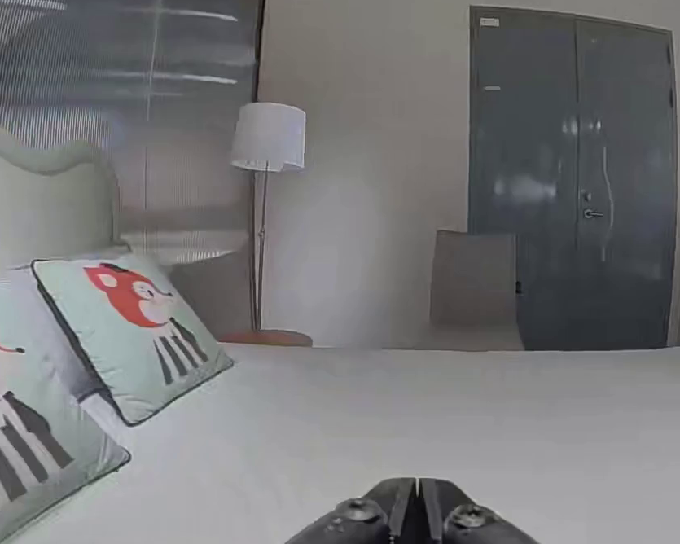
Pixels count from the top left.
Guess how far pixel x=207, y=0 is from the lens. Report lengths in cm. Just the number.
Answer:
217.4
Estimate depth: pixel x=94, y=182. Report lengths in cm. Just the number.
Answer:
138.9
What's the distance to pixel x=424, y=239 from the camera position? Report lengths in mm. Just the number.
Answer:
2831
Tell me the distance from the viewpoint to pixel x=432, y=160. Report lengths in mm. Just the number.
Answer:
2785
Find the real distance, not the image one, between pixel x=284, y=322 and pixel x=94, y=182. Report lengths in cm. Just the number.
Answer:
176.6
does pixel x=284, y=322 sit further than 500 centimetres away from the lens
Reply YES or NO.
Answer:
NO.
